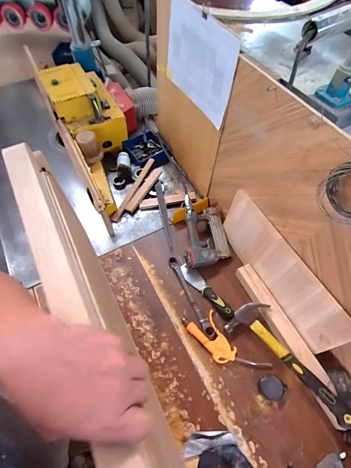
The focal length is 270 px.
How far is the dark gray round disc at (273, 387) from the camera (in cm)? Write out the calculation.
Edge pixels: (259, 378), (283, 395)
Actual size across the line of sight ≈ 7.2 cm
Apparent size = √((283 − 259)² + (395 − 378)²) = 29 px
Distance = focal length × actual size ÷ apparent size = 270 × 7.2 ÷ 29 = 67.0 cm
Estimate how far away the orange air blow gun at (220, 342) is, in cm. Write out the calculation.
Edge pixels: (181, 318), (272, 366)
Actual size across the line of sight ≈ 27.3 cm
Apparent size = √((272 − 181)² + (366 − 318)²) = 103 px
Distance = focal length × actual size ÷ apparent size = 270 × 27.3 ÷ 103 = 71.6 cm
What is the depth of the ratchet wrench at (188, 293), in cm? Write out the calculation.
Edge pixels: (169, 258), (212, 338)
Actual size across the line of sight ≈ 26.5 cm
Apparent size = √((212 − 169)² + (338 − 258)²) = 91 px
Distance = focal length × actual size ÷ apparent size = 270 × 26.5 ÷ 91 = 78.6 cm
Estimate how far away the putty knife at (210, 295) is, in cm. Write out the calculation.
Edge pixels: (182, 265), (231, 319)
Actual size across the line of sight ≈ 21.1 cm
Apparent size = √((231 − 182)² + (319 − 265)²) = 73 px
Distance = focal length × actual size ÷ apparent size = 270 × 21.1 ÷ 73 = 78.0 cm
